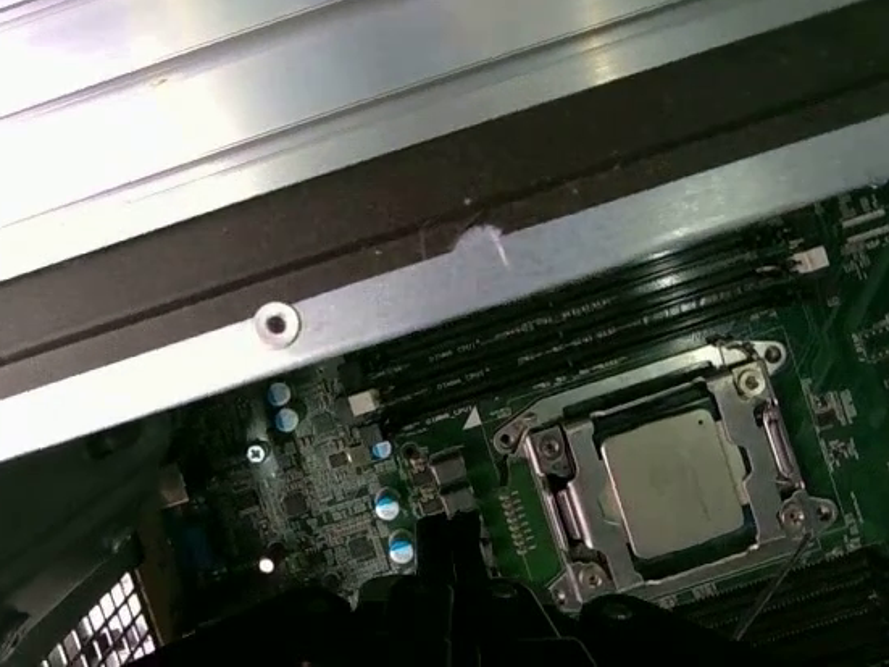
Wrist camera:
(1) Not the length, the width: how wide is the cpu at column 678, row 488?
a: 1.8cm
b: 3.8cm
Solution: b: 3.8cm
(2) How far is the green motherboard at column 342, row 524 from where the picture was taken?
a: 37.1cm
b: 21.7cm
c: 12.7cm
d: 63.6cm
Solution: b: 21.7cm
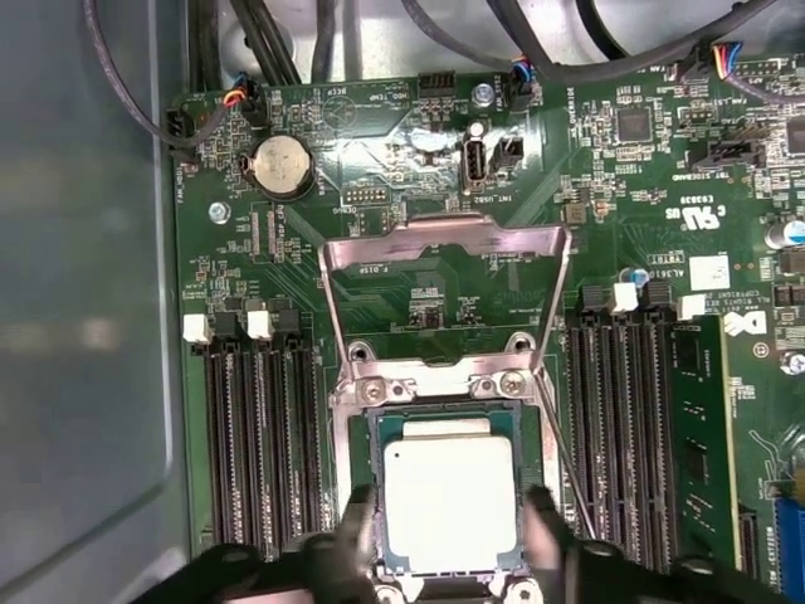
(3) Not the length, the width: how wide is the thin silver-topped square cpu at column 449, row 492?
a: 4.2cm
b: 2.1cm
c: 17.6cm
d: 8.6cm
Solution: a: 4.2cm
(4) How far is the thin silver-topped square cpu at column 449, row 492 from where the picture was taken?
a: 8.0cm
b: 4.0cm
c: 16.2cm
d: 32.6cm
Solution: c: 16.2cm
